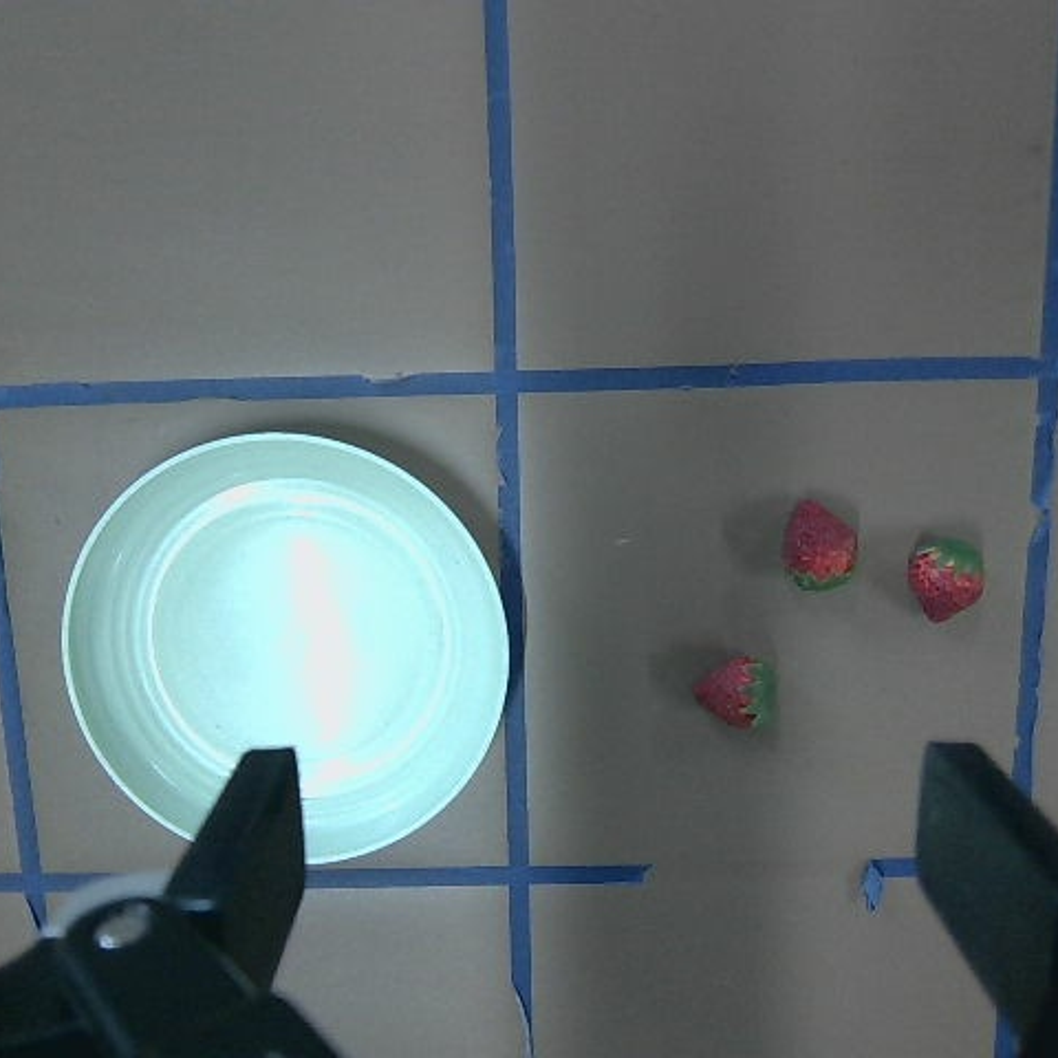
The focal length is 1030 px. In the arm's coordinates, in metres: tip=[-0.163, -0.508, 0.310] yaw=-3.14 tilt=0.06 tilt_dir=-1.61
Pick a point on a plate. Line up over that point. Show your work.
Plate: at (278, 589)
Spot straight below the gripper: (574, 510)
Error right in the image ≈ -0.134 m
Error up in the image ≈ -0.033 m
Image right, in the arm's axes = (cos(yaw), sin(yaw)) = (cos(-3.14), sin(-3.14)) = (-1.000, -0.002)
Image up, in the arm's axes = (-sin(yaw), cos(yaw)) = (0.002, -1.000)
Move = error right × image right + error up × image up = -0.134 × (-1.000, -0.002) + (-0.033) × (0.002, -1.000) = (0.134, 0.033) m
Target = tip + move = (-0.163, -0.508) + (0.134, 0.033) = (-0.029, -0.475) m
Length of the move = √(0.134² + 0.033²) = 0.138 m
Lined up to begin with (within 0.02 m)? 0.138 ≥ 0.02, so no
